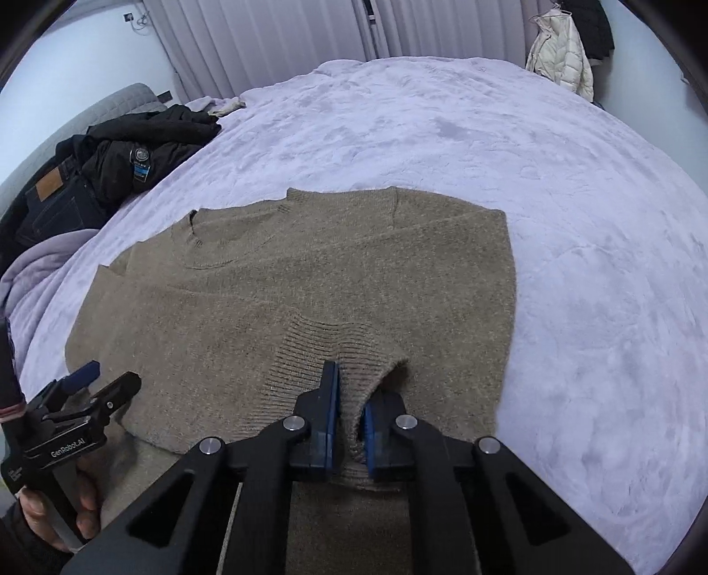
### Estimate the camera's range to the spot at column 413, row 395.
It's about 11.1 centimeters away.

### Estimate the camera's range to the spot at column 151, row 286.
It's about 20.8 centimeters away.

### Estimate the camera's range to the spot at column 164, row 356.
It's about 16.2 centimeters away.

### Estimate the camera's range to the spot at column 250, row 406.
It's about 12.8 centimeters away.

### Estimate the camera's range to the spot at column 515, row 252.
It's about 15.1 centimeters away.

### Estimate the camera's range to the spot at column 460, row 329.
It's about 12.3 centimeters away.

### depth of the spot at column 224, row 149
Estimated at 41.0 centimeters.

